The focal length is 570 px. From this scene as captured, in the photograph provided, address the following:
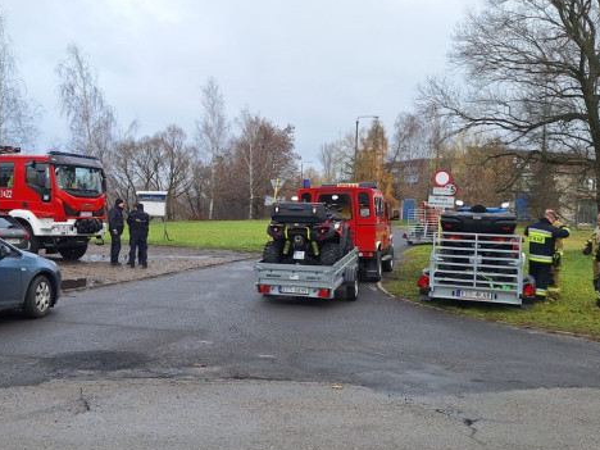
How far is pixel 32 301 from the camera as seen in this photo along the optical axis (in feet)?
27.3

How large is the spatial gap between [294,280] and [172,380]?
4.86 meters

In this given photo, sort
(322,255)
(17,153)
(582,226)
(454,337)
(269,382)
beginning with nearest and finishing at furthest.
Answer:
(269,382) → (454,337) → (322,255) → (17,153) → (582,226)

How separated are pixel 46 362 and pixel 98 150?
40723 mm

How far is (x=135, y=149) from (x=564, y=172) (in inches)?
1861

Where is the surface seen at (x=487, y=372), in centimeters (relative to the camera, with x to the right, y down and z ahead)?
(200, 157, 613)

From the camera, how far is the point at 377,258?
1372 centimetres

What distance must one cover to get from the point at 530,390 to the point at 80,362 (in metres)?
4.61

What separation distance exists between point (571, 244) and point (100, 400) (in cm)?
2825

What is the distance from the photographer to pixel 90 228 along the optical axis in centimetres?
1614

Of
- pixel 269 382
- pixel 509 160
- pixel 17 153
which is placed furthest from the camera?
pixel 509 160

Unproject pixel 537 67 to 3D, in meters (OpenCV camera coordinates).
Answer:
(8.49, -5.63, 20.48)

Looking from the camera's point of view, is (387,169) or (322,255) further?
(387,169)

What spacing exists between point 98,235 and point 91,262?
831mm

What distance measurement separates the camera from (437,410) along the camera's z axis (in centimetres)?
483

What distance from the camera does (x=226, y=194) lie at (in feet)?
213

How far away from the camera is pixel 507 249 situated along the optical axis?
1002 centimetres

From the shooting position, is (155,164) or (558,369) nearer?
(558,369)

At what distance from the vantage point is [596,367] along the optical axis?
6506mm

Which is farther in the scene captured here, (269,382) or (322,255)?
(322,255)

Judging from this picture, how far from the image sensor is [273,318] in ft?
29.6

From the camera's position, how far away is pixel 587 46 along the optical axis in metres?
19.5

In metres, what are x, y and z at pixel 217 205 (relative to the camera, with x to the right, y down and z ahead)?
(-9.71, -2.26, 67.39)
